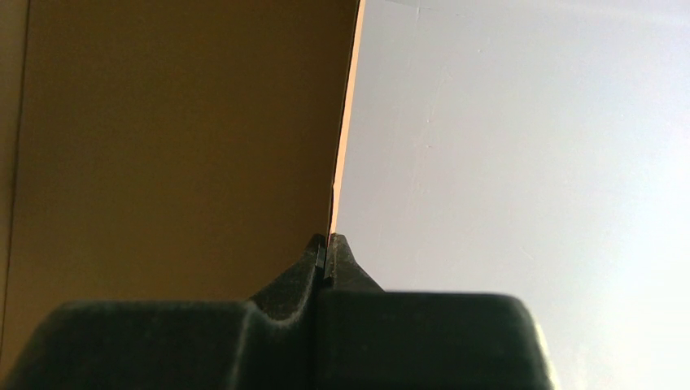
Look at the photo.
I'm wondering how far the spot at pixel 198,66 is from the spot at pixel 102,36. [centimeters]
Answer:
5.4 cm
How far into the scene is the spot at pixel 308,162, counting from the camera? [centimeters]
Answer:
18.4 cm
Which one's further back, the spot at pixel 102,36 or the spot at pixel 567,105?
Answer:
the spot at pixel 567,105
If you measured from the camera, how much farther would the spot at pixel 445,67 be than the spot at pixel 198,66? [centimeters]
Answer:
36.7 cm
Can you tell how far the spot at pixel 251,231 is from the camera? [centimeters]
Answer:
19.0 cm
